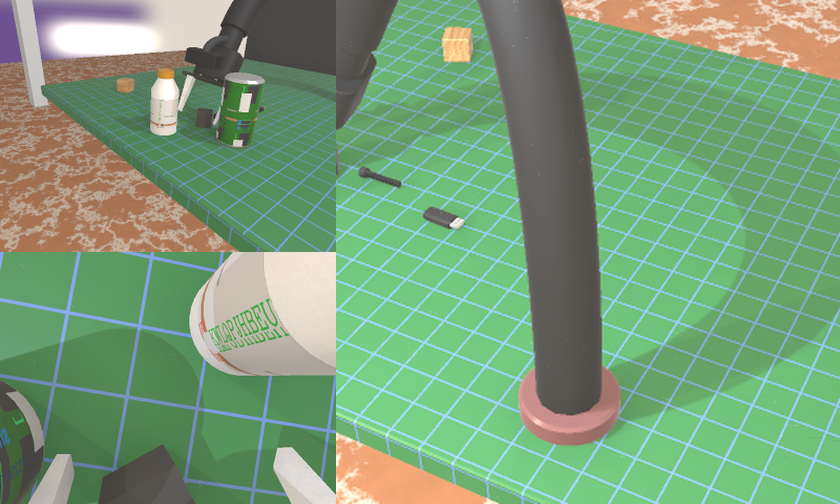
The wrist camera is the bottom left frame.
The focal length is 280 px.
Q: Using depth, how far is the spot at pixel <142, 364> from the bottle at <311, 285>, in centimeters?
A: approx 8.8 cm
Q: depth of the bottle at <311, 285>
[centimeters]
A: The camera is 5.4 cm from the bottle at <311, 285>.
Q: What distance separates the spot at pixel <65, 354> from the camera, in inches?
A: It's 5.0 in away.
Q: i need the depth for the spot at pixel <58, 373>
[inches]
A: Approximately 4.9 in.
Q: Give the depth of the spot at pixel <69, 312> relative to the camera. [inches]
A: The camera is 5.0 in from the spot at pixel <69, 312>.
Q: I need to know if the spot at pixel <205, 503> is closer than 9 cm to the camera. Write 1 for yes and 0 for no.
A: 0
